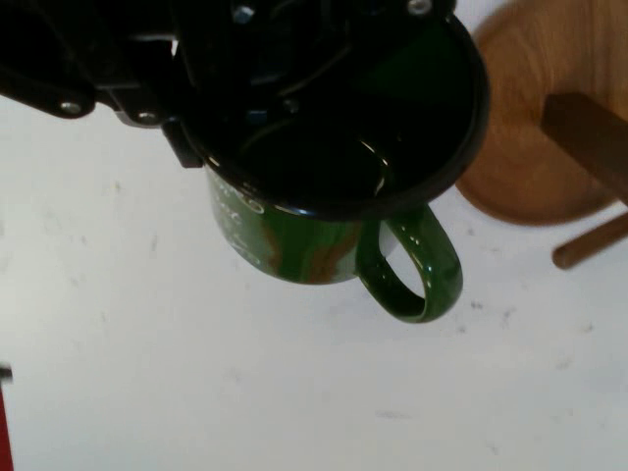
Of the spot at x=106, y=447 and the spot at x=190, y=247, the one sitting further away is the spot at x=106, y=447.
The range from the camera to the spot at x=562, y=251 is 42.3 centimeters.
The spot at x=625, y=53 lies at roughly 34.2 centimeters from the camera.
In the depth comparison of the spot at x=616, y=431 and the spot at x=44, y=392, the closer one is the spot at x=44, y=392.
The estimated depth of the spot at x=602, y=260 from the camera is 43.0 centimeters.
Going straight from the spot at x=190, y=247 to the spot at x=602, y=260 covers 29.2 centimeters.
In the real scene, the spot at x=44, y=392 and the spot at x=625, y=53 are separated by 45.1 centimeters, point to point.
